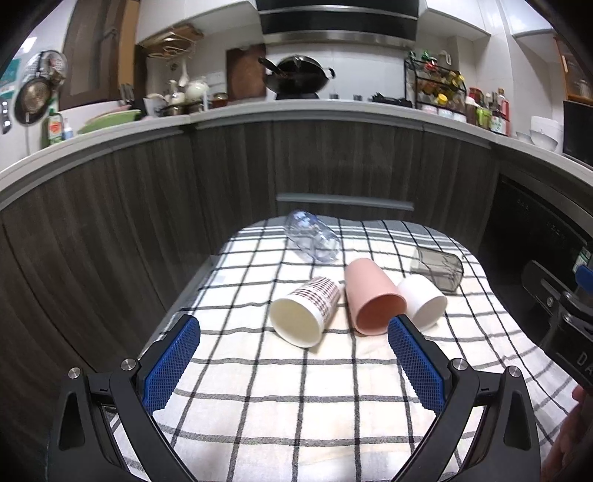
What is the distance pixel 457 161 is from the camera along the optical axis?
69.0cm

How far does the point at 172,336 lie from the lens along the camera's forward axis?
0.271 feet

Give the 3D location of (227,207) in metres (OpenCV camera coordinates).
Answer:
(-0.300, -0.202, 0.989)

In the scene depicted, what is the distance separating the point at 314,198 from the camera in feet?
2.956

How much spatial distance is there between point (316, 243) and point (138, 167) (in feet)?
2.075

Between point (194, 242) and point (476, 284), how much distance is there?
1.045m

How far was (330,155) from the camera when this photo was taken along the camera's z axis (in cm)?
80.2

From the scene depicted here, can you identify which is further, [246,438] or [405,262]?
[405,262]

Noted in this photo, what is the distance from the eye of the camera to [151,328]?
691 mm

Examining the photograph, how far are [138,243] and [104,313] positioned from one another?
264 mm

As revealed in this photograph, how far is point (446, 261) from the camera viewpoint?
33.2 cm

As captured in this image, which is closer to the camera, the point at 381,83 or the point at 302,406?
the point at 302,406

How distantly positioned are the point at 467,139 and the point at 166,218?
1.236 meters

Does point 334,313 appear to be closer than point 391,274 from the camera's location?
Yes

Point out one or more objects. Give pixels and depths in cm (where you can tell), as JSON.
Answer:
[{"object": "checked cloth", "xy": [282, 400], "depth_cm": 20.7}, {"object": "pink cup", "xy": [372, 300]}, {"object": "smoky grey square cup", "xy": [439, 268], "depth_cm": 32.5}, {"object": "patterned paper cup", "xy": [305, 310], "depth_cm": 24.3}, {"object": "clear bluish cup", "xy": [314, 241]}, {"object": "white cup", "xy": [424, 301], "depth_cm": 24.6}]

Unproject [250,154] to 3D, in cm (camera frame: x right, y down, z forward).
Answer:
(-17.4, -39.2, 84.4)

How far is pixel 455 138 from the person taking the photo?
0.645 meters

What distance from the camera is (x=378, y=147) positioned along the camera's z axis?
748 mm
